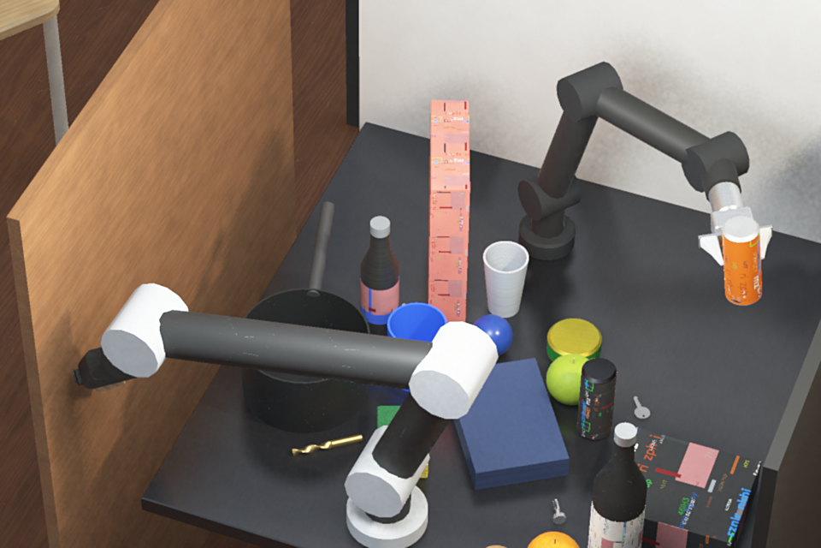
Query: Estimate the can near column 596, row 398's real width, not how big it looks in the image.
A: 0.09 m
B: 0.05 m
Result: B
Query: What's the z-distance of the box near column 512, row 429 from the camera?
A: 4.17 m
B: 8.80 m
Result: A
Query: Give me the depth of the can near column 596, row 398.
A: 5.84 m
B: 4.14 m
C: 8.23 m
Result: B
